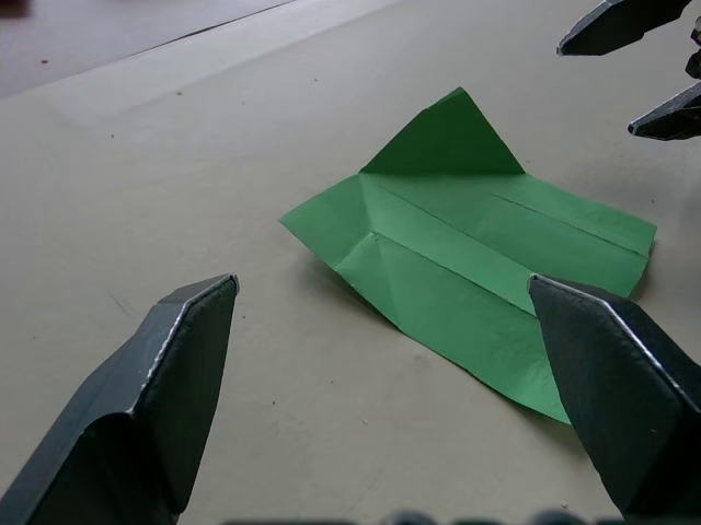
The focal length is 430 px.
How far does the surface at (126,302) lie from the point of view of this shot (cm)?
roughly 17.7 cm

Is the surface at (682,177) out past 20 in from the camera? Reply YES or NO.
NO

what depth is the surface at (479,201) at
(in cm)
roughly 23.3 cm

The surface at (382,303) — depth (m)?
roughly 0.188 m

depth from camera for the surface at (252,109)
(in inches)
roughly 10.5 in

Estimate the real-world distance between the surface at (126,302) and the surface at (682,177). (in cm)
roughly 31.9 cm

